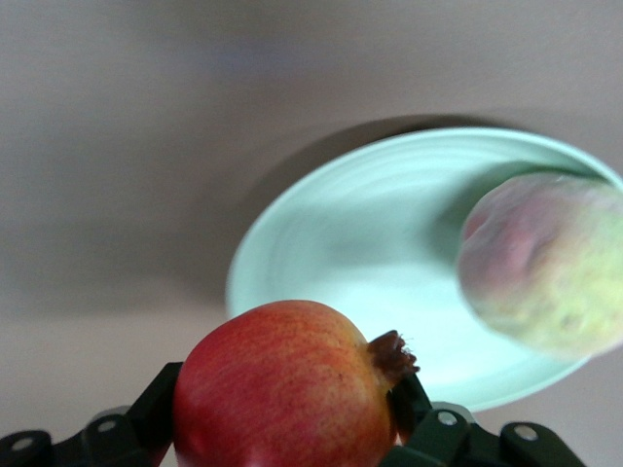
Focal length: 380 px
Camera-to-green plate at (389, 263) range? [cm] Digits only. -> 22.4
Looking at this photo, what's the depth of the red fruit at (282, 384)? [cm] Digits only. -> 11.4
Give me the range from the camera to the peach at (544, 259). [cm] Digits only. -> 13.8
